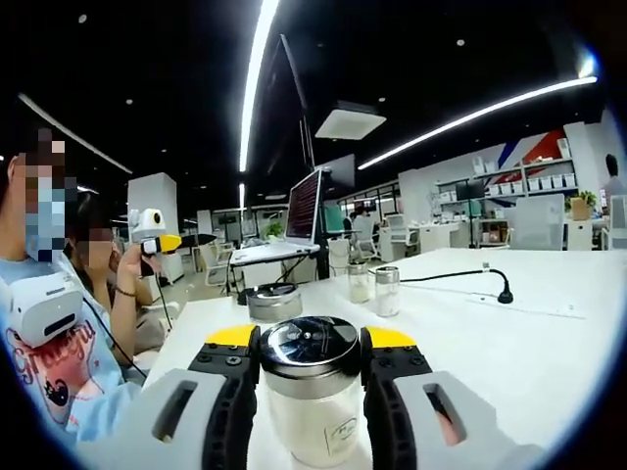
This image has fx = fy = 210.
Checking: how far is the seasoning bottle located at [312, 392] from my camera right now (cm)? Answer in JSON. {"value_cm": 7.3}
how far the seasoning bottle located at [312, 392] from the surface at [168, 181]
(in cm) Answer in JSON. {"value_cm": 498.1}
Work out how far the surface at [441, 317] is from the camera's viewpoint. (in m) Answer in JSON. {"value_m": 0.290}
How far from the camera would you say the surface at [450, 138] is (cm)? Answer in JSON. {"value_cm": 363.5}
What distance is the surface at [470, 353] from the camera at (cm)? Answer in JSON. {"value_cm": 17.0}
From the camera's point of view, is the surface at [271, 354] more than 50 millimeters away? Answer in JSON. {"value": true}
